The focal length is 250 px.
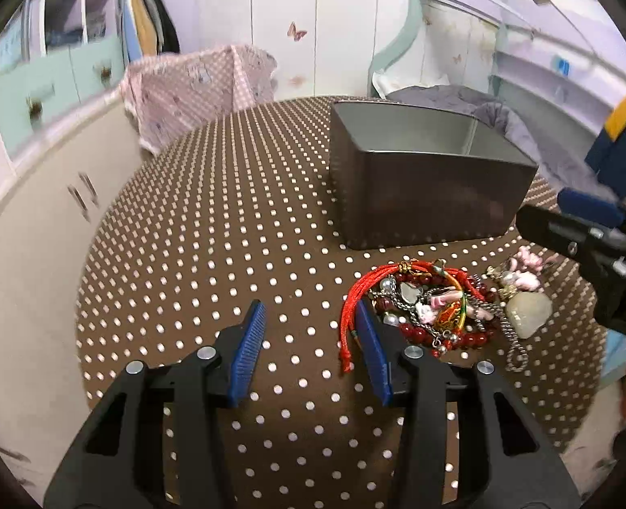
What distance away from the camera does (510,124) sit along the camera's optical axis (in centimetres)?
64.6

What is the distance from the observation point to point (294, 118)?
31.8cm

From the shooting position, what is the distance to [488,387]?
0.168 ft

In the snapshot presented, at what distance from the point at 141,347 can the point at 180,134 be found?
969mm

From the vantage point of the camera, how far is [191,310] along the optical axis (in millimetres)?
127

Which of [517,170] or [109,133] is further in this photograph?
[109,133]

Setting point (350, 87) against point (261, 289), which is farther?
point (350, 87)

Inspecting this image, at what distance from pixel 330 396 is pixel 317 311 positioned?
45 millimetres

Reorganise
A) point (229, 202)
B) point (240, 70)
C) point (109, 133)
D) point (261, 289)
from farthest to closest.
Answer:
point (240, 70), point (109, 133), point (229, 202), point (261, 289)

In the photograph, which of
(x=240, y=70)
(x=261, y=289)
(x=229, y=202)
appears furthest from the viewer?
(x=240, y=70)

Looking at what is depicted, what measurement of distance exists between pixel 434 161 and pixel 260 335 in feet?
0.388

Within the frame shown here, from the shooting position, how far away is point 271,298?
0.438 ft

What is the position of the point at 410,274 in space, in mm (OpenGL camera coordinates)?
(54, -11, -131)

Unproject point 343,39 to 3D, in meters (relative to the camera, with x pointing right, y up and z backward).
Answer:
(0.195, 1.326, -1.120)

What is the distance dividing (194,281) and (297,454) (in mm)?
111

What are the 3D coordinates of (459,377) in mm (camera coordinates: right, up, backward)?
(46, -39, -62)

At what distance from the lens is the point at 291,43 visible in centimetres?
110.8

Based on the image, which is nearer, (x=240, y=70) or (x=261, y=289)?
(x=261, y=289)

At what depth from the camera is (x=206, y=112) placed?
0.768 m

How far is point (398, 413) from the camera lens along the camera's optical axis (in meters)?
0.092

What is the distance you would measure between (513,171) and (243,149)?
256 millimetres

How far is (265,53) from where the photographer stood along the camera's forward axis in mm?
995

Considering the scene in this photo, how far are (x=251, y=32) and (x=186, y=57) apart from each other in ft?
2.402
